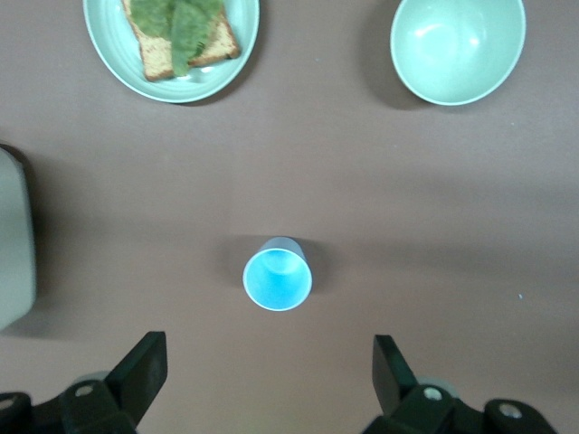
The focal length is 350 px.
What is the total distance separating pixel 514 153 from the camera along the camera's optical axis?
0.44m

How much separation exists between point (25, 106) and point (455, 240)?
58.8 cm

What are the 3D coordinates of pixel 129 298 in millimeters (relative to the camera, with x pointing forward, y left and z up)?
(508, 237, -113)

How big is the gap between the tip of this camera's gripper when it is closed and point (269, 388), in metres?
0.42

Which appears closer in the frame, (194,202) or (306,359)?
(194,202)

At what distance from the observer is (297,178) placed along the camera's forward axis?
45.6cm

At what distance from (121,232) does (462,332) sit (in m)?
0.50

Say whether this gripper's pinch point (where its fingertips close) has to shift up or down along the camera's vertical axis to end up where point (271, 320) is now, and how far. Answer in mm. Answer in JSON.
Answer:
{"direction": "down", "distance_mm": 82}

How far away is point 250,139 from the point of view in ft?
1.46

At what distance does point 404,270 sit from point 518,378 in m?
0.25

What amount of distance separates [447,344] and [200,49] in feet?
1.67

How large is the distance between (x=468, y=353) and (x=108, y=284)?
532 millimetres

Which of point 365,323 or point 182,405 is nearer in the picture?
point 365,323

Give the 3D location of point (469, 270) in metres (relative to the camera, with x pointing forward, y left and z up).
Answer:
(0.476, -0.242, -0.068)

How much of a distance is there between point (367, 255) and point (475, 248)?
14.4 centimetres

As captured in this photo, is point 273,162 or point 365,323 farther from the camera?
point 365,323

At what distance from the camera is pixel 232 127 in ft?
1.46

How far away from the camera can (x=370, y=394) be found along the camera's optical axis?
20.87 inches

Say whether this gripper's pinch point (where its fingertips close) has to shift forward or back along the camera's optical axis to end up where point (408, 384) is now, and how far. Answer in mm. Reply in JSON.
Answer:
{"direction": "back", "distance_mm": 50}

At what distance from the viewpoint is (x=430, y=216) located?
0.46 m

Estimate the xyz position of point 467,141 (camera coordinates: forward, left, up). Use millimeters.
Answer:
(436, -219, 99)

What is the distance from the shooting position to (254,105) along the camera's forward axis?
436 millimetres

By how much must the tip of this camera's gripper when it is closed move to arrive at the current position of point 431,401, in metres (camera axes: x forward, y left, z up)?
(-0.062, -0.051, 0.009)

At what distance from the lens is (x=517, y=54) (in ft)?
1.20

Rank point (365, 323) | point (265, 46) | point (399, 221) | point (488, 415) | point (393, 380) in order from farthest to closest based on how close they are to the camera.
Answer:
point (365, 323)
point (399, 221)
point (265, 46)
point (393, 380)
point (488, 415)

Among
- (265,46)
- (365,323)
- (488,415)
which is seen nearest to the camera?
(488,415)

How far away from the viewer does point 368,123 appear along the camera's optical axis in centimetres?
43.6
